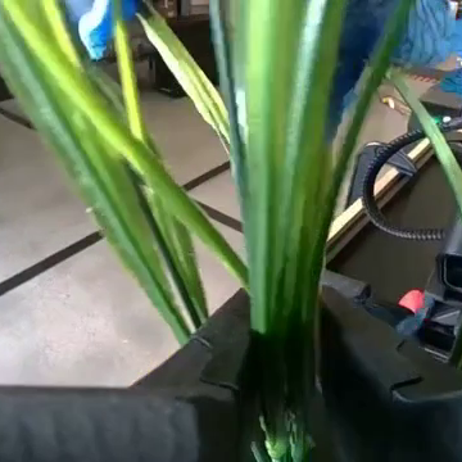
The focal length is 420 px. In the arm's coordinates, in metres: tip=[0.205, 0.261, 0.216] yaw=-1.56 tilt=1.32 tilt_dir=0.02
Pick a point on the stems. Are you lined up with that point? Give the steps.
Stems: at (281, 193)
Going straight down, the gripper lands at: (291, 307)
Error right in the picture ≈ -0.004 m
Error up in the picture ≈ -0.011 m, after correcting for the viewing angle (in raw pixels, the point is above the landing spot)
Picture right, in the arm's axes = (cos(yaw), sin(yaw)) = (cos(-1.56), sin(-1.56)) = (0.011, -1.000)
Picture up, in the arm's axes = (-sin(yaw), cos(yaw)) = (1.000, 0.011)
Move = error right × picture right + error up × picture up = -0.004 × (0.011, -1.000) + (-0.011) × (1.000, 0.011) = (-0.011, 0.004) m
Target = tip + move = (0.205, 0.261) + (-0.011, 0.004) = (0.194, 0.265) m
Length of the move = √((-0.011)² + 0.004²) = 0.012 m
Lined up (within 0.02 m)? 0.012 < 0.02, so yes
